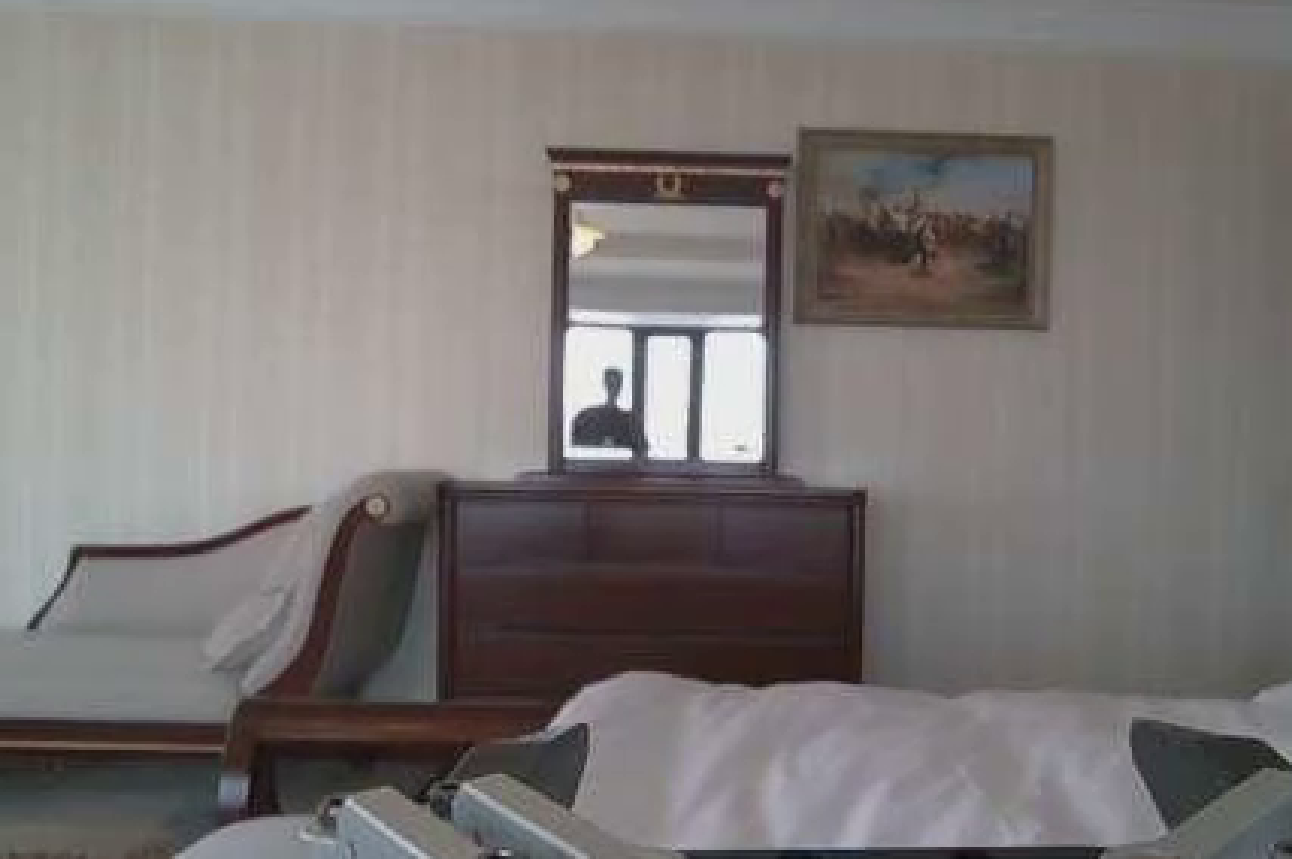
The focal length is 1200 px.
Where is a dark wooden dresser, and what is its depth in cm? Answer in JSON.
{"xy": [573, 579], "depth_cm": 324.0}
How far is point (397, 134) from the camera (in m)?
3.68
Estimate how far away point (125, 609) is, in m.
3.49
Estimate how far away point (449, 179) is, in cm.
369.1
